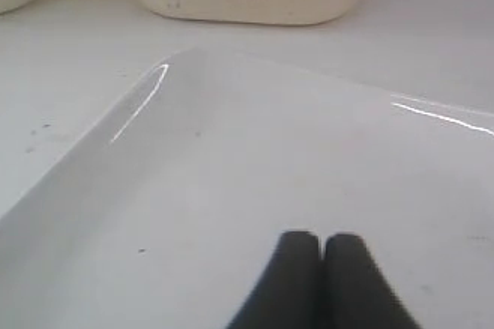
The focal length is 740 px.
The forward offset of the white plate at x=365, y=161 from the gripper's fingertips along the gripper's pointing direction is 0.232 m.
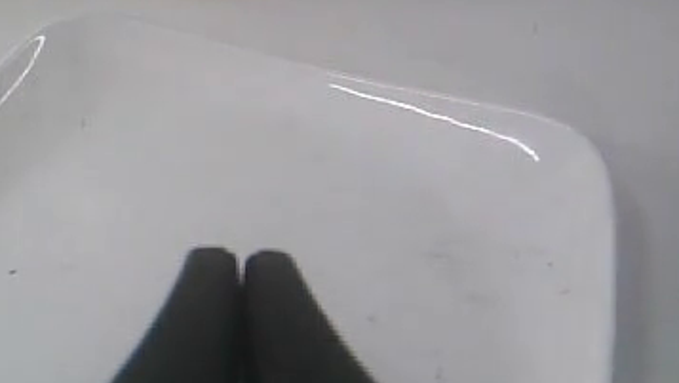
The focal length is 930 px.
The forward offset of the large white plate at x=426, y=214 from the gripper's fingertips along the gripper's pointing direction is 0.201 m.
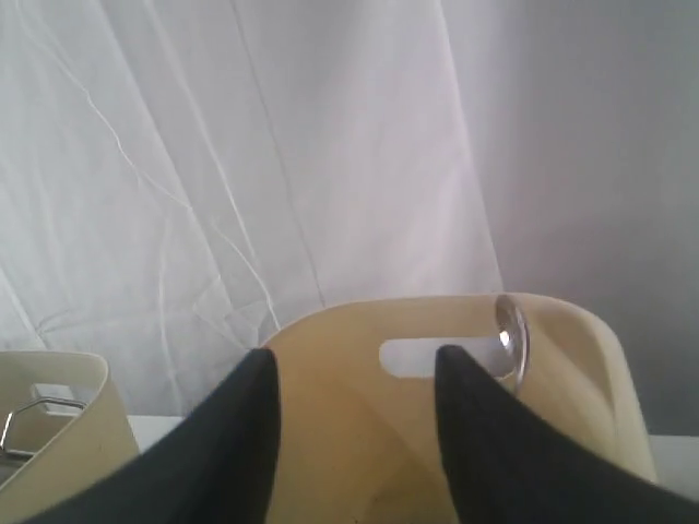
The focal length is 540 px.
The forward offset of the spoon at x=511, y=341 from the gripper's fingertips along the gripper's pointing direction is 0.130 m.
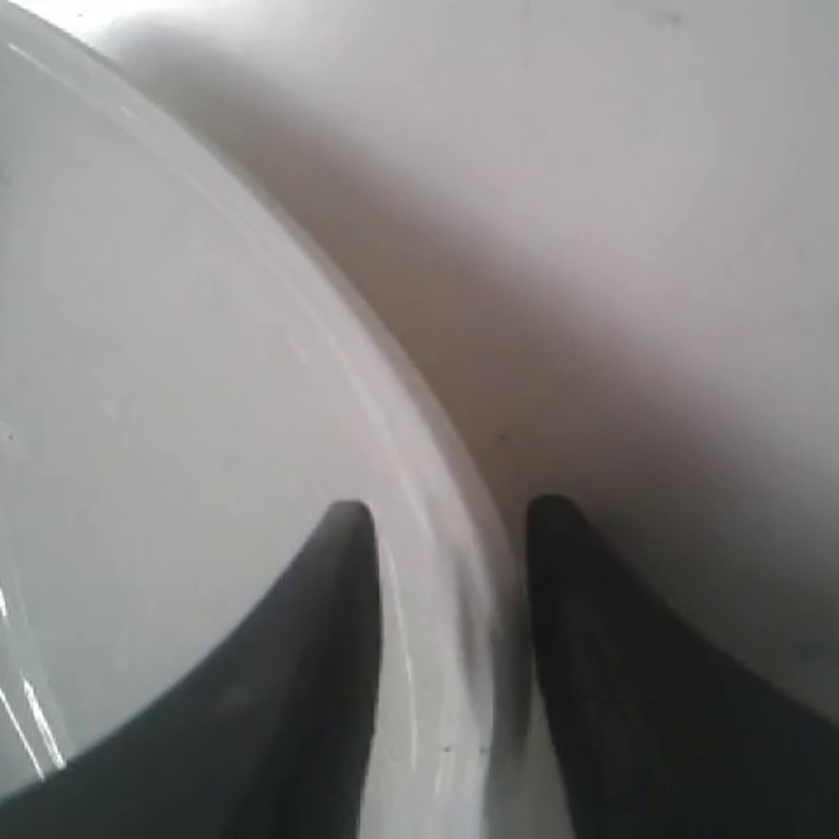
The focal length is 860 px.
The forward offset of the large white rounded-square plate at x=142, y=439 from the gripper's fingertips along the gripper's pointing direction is 0.078 m.
